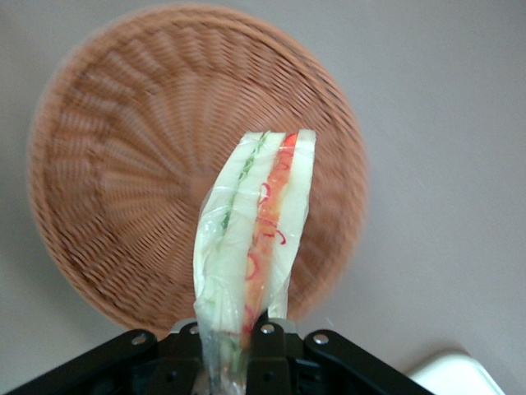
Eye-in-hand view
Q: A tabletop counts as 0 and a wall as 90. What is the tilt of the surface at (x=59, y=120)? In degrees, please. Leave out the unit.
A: 66
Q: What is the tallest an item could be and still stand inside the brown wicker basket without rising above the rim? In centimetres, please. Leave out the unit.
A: 4.6
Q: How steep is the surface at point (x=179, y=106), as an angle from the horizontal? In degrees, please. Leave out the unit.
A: 1
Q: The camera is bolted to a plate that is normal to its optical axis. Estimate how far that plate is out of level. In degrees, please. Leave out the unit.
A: 10
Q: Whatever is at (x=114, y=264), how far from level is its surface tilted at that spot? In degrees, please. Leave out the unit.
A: 54
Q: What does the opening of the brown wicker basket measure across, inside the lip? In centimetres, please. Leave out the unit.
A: 26.9
